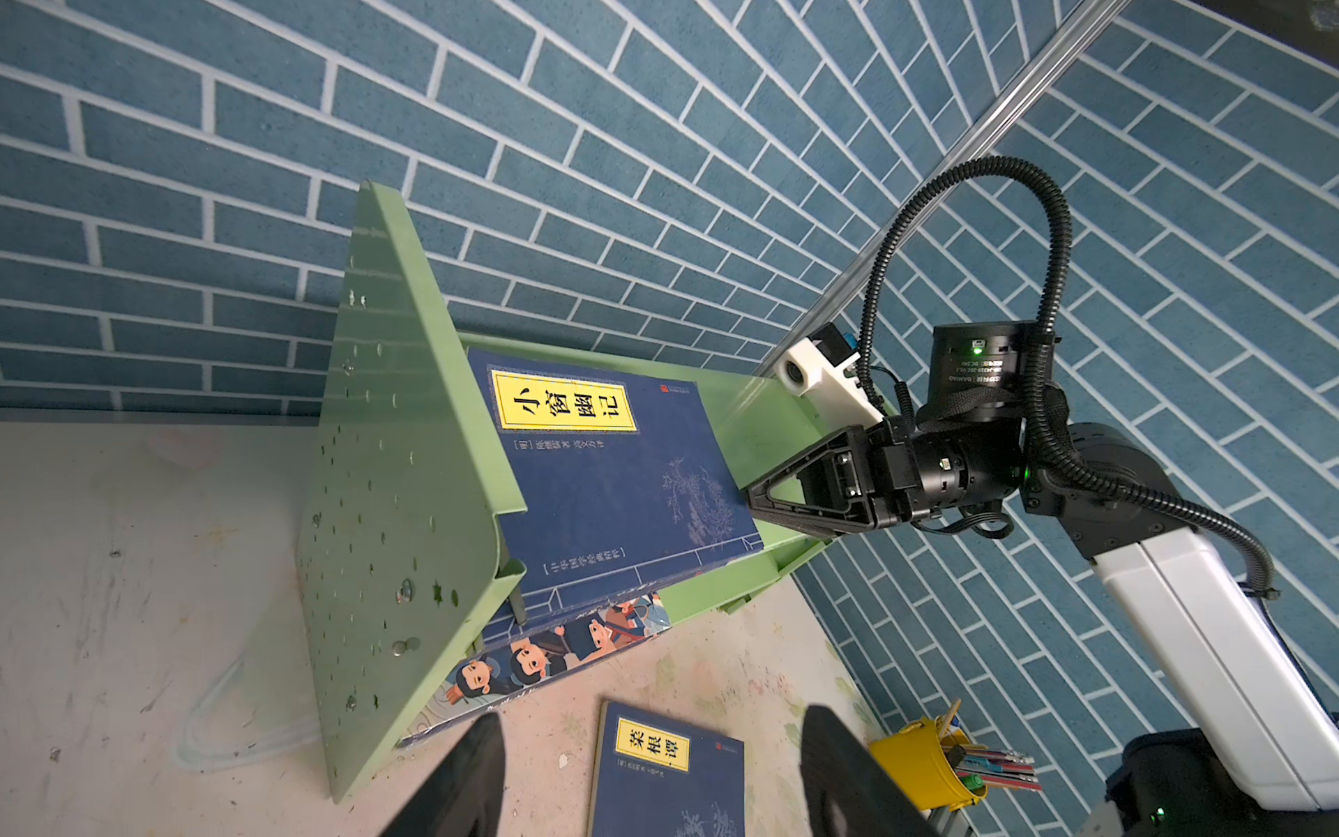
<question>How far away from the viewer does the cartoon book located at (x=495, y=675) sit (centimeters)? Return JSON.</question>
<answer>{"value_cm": 32.5}</answer>
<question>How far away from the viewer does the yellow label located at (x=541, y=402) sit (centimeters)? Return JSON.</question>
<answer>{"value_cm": 25.7}</answer>
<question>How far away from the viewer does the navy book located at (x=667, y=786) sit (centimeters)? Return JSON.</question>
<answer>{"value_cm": 49.7}</answer>
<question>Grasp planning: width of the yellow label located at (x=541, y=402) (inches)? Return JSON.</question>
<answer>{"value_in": 1.2}</answer>
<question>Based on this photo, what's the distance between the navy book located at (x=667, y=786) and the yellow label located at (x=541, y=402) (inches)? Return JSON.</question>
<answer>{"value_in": 17.0}</answer>
